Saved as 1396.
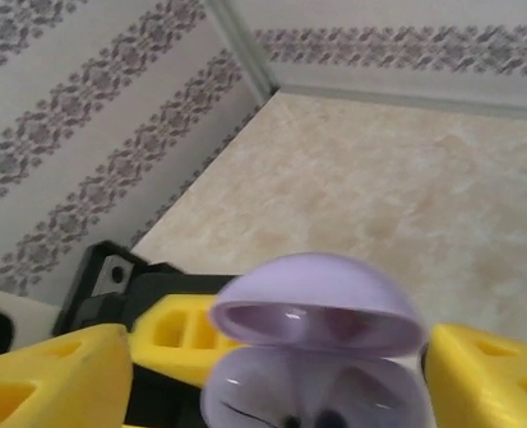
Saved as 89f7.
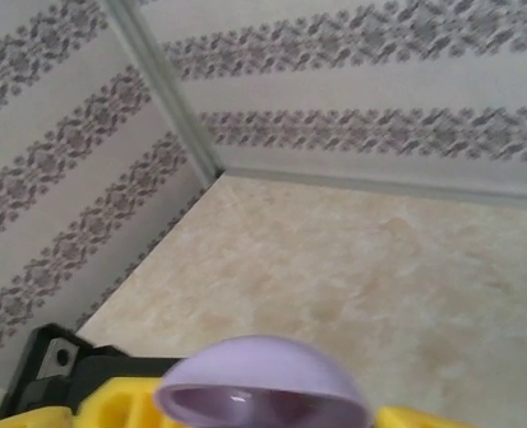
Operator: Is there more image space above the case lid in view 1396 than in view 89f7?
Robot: no
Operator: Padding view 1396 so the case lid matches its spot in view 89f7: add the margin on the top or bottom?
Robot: top
